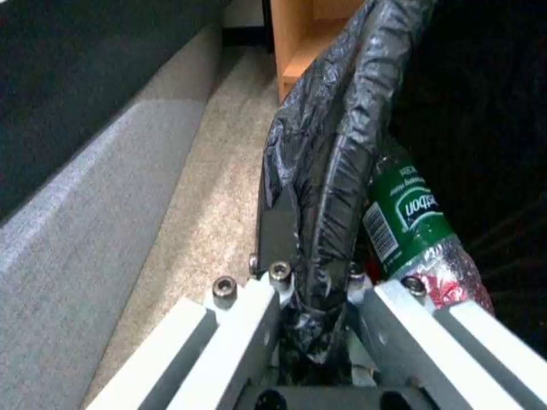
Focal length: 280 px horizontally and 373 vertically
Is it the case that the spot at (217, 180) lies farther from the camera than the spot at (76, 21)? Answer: yes
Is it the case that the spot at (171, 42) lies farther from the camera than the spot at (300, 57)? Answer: no
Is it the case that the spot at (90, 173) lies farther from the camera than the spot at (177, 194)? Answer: no
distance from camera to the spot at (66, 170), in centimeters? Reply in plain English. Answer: In this image, the depth of the spot at (66, 170) is roughly 30.8 cm.
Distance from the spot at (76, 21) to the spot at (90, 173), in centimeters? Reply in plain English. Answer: Going straight from the spot at (90, 173) to the spot at (76, 21) covers 12.3 cm.
